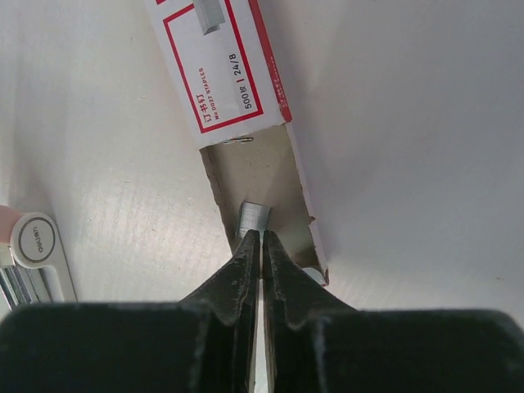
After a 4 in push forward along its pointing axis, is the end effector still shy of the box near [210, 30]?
No

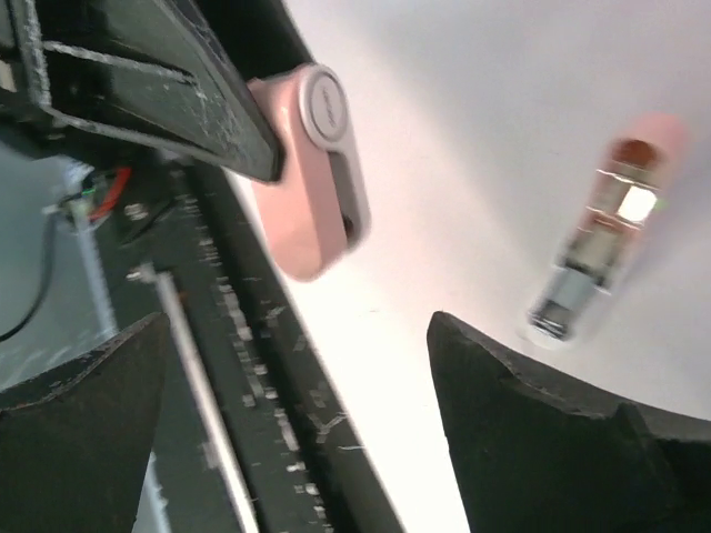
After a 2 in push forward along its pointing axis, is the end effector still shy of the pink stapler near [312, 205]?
No

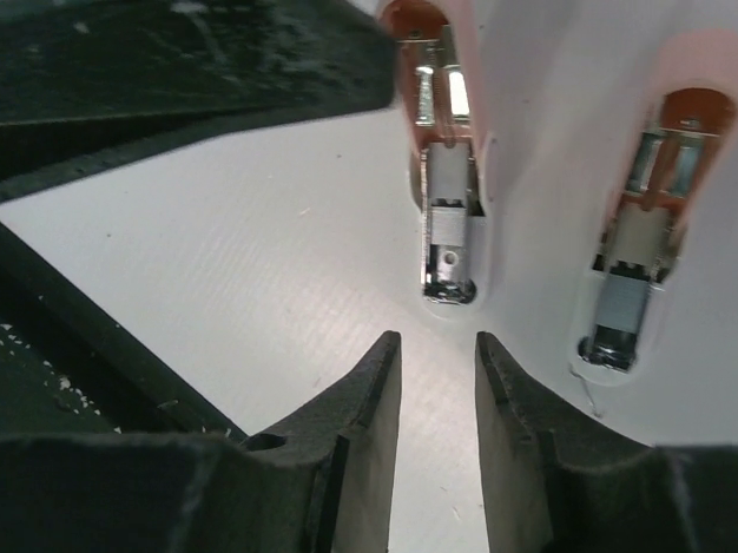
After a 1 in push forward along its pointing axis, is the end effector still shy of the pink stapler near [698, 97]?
No

